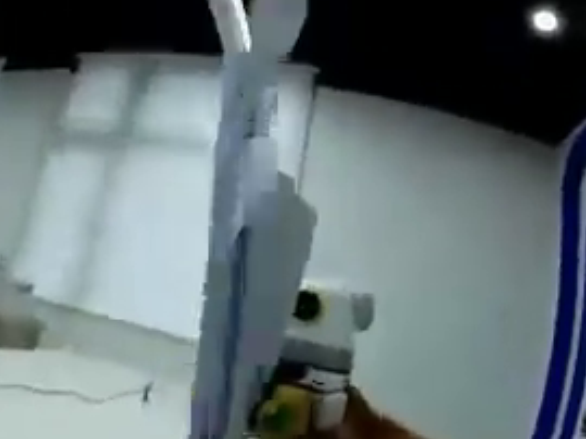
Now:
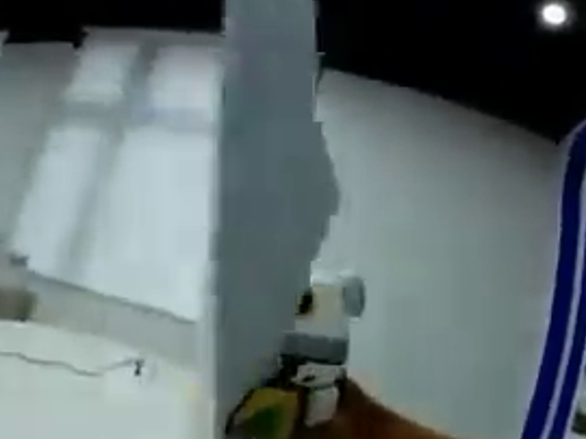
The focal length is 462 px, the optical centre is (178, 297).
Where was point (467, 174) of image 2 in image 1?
[466, 184]
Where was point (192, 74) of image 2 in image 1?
[188, 94]
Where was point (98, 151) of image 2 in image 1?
[99, 174]
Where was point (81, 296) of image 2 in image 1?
[86, 320]
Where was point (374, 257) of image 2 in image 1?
[382, 273]
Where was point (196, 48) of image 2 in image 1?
[191, 69]
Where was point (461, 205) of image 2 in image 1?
[461, 215]
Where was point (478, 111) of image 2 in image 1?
[475, 119]
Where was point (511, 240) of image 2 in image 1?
[512, 247]
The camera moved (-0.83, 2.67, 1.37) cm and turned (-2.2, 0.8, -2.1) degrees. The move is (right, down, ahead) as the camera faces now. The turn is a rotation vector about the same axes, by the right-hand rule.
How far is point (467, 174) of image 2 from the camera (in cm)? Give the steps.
Match in image 1: (466, 184)
Lens distortion: too large to triangulate
Estimated depth ≈ 212.2 cm
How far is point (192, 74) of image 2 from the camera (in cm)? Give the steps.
Match in image 1: (188, 94)
Lens distortion: too large to triangulate
Estimated depth ≈ 265.9 cm
